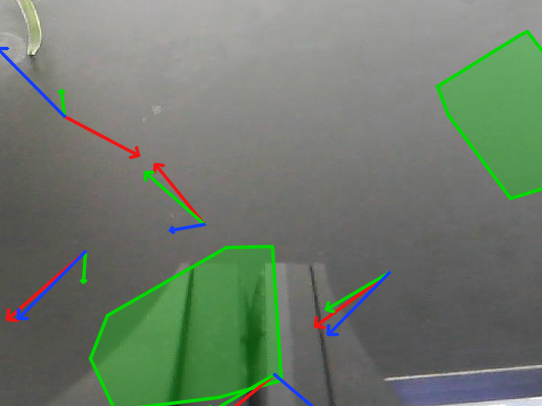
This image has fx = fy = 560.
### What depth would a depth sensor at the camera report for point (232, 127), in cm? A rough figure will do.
About 42 centimetres

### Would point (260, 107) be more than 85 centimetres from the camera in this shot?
No

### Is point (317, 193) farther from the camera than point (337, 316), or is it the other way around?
Point (317, 193)

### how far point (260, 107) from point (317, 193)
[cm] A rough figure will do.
About 12 centimetres

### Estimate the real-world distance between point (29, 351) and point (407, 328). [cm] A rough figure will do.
About 18 centimetres

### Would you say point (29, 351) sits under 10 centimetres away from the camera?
No

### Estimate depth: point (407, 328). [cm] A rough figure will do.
About 27 centimetres

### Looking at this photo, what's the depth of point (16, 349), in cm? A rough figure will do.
About 27 centimetres

